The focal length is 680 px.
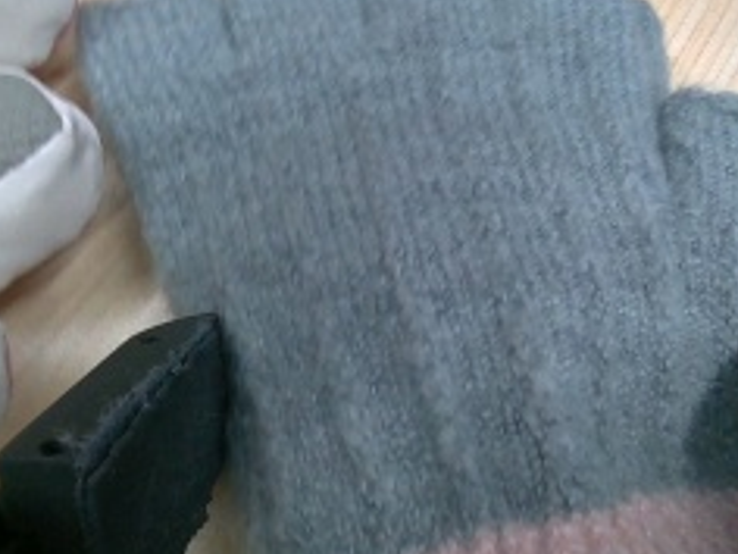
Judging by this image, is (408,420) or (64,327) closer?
(408,420)

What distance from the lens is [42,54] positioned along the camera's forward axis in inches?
4.46

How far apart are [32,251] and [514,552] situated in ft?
0.251

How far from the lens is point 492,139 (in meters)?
0.096

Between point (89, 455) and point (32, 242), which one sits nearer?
point (89, 455)

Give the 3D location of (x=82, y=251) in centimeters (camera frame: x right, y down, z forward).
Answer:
(-4.7, -0.4, 11.8)

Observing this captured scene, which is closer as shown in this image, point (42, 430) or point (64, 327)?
point (42, 430)

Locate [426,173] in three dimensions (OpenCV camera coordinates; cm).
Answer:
(0.8, -1.4, 9.5)

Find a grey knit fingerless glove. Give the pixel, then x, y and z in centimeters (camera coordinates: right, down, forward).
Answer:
(476, 248), at (1.5, -0.4, 9.0)

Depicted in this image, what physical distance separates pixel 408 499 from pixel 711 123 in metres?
0.070

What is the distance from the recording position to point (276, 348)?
0.298 ft

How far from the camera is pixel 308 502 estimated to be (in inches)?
3.26

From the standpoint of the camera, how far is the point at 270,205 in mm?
97

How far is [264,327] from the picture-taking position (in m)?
0.092

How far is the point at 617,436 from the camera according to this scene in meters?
0.083

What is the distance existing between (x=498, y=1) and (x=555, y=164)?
0.030m

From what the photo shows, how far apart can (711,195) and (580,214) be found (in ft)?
0.067

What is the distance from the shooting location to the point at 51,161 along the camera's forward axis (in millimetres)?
94
